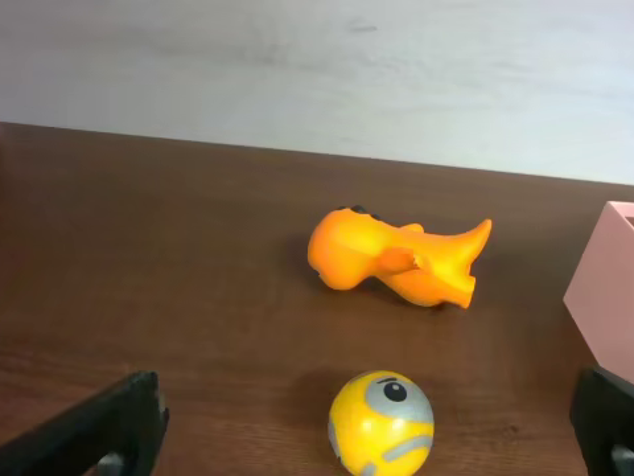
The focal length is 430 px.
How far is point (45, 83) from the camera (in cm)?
58.5
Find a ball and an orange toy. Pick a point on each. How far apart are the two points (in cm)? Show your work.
Ball: pixel (381, 423), depth: about 21.7 cm
Orange toy: pixel (396, 258), depth: about 32.6 cm
Offset across the image: about 8.0 cm
Depth offset = 32.6 - 21.7 = 10.9 cm
Distance = sqrt(offset across the image^2 + depth offset^2) = sqrt(8.0^2 + 10.9^2) = 13.5 cm
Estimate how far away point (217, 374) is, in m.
0.287
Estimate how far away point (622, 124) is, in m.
0.581
